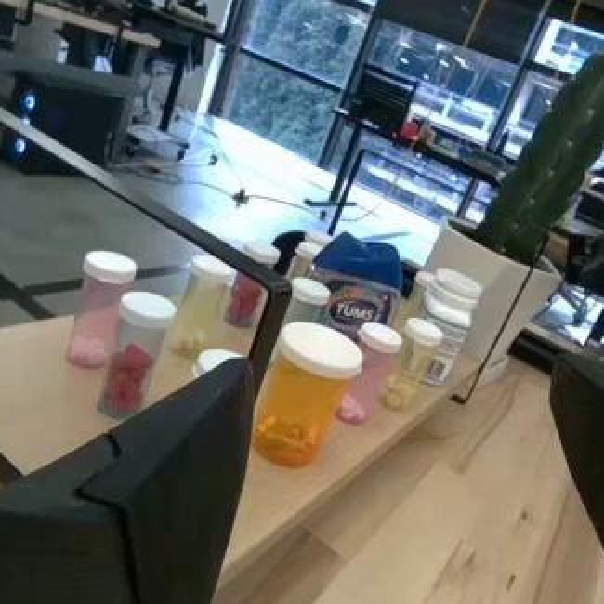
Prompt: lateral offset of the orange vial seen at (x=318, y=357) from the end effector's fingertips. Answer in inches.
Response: left by 1.0 inches

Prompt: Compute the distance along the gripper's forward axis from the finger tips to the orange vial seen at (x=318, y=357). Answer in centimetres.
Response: ~17.2 centimetres

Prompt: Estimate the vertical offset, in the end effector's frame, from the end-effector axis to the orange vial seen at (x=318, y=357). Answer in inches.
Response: down by 3.3 inches

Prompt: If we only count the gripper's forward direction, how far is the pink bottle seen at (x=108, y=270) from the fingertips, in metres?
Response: ~0.203 metres

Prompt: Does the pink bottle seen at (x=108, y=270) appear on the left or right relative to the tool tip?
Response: left

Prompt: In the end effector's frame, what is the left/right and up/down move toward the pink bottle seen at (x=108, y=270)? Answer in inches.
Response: left by 5.4 inches, down by 1.9 inches

